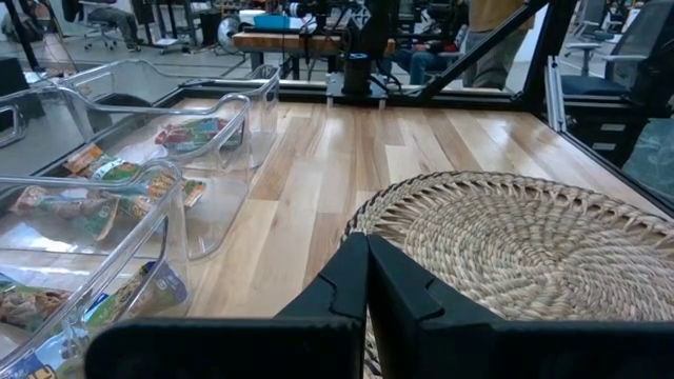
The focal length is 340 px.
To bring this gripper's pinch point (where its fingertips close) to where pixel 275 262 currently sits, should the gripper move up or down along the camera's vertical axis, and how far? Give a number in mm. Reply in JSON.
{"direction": "down", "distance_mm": 44}

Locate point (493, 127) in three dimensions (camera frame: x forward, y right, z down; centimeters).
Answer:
(62.1, 28.1, -11.8)

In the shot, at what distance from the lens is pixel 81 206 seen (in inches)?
12.81

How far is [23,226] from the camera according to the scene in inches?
13.25

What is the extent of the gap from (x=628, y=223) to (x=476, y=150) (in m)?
0.221

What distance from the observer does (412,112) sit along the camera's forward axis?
0.686 meters

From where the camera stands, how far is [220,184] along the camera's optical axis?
36.9 cm

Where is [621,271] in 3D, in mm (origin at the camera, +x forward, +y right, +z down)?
(300, 251, 70)

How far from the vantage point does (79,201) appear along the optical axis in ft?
1.077

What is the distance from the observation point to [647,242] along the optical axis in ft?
1.102

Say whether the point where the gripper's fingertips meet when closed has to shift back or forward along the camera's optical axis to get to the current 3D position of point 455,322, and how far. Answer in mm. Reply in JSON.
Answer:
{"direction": "back", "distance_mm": 54}

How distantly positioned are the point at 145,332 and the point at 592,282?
1.152 ft

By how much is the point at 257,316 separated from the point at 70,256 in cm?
19.0

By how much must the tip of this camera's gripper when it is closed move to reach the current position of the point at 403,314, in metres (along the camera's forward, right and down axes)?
(-0.044, 0.002, 0.004)

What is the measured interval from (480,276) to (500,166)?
9.76 inches

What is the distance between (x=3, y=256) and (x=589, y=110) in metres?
0.882

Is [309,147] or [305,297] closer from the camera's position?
[305,297]

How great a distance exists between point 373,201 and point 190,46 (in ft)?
14.954

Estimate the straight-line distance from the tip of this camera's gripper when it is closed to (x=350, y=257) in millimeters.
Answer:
27

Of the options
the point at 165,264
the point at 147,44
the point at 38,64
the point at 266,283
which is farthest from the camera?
the point at 147,44

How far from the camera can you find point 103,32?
13.514ft

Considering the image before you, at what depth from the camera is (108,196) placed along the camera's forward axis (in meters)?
0.325

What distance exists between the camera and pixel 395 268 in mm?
78

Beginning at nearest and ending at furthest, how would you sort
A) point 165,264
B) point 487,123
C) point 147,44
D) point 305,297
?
1. point 305,297
2. point 165,264
3. point 487,123
4. point 147,44

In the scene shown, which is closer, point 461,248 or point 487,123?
point 461,248

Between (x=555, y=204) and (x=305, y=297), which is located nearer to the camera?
(x=305, y=297)

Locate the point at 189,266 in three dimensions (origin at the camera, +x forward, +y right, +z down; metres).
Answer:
(0.297, -0.132, 0.065)
